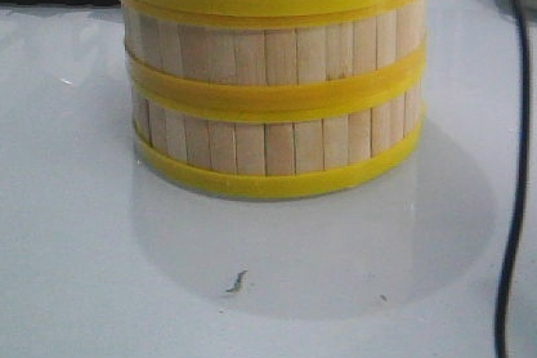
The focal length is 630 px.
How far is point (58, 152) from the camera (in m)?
0.464
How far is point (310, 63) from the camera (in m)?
0.371
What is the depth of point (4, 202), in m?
0.405
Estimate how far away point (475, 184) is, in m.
0.420
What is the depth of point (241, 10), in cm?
35.4
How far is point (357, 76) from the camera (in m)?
0.386
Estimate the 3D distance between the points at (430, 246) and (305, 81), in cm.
12.0
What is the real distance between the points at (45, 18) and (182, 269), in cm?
50.3
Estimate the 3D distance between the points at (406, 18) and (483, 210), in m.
0.130
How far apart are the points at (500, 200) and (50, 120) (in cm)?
35.1
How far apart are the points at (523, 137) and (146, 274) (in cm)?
28.8
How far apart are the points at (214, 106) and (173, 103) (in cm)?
3.1
